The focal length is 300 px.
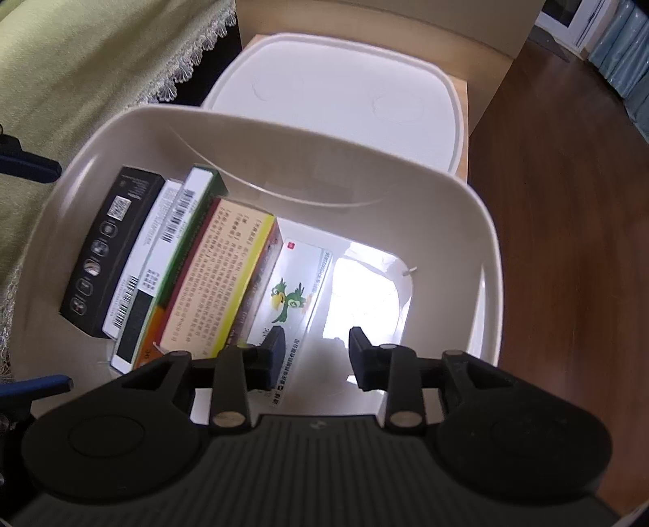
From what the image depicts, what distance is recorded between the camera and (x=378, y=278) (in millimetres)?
251

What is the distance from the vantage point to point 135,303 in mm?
153

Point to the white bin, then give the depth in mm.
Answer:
[485, 260], 147 mm

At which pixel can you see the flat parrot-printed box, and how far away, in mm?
(290, 296), 234 mm

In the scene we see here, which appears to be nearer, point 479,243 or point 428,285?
point 479,243

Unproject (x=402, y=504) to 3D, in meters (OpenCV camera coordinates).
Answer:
(0.014, 0.038, 0.035)

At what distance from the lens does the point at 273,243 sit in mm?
197

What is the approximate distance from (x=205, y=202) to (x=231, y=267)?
0.046 m

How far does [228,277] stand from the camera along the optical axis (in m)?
0.171

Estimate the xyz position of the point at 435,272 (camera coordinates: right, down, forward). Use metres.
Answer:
(0.088, 0.009, 0.212)

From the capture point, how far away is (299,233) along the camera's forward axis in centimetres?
25.8

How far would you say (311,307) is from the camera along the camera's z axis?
0.241 m

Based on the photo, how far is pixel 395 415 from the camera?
59 mm

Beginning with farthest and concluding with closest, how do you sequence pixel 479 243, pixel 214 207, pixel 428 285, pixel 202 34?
pixel 202 34
pixel 428 285
pixel 214 207
pixel 479 243

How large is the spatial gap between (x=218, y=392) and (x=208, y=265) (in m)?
0.116

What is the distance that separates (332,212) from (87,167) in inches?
7.69

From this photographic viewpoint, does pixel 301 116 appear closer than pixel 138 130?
No

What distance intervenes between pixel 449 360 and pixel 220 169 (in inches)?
8.08

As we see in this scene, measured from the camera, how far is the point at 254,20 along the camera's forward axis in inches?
13.39
